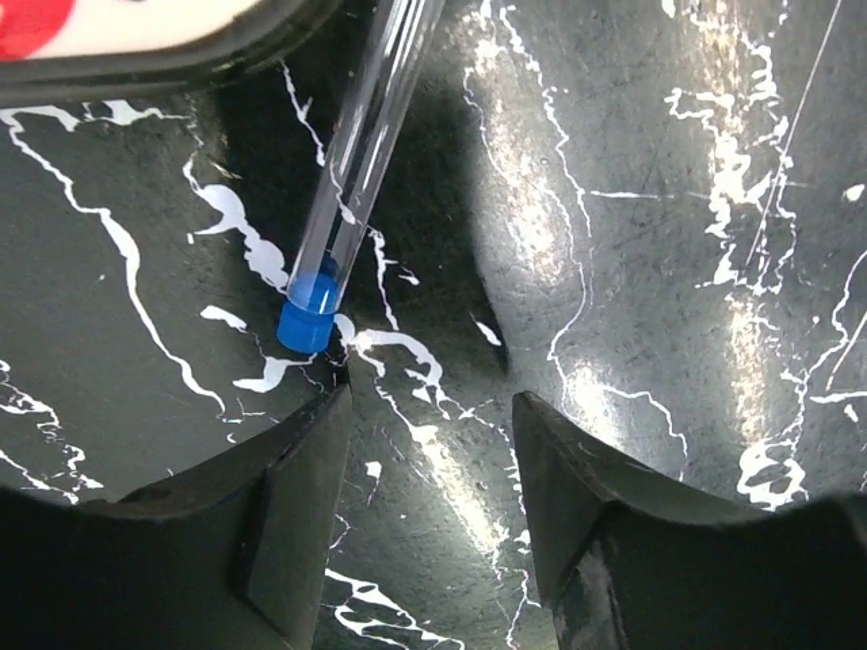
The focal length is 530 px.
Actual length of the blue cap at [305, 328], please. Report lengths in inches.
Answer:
0.8 in
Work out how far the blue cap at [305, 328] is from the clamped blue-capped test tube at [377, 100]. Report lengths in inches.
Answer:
2.1 in
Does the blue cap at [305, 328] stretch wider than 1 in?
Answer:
No
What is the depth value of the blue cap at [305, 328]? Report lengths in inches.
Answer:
5.0 in
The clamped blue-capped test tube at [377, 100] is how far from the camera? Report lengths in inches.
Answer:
4.4 in
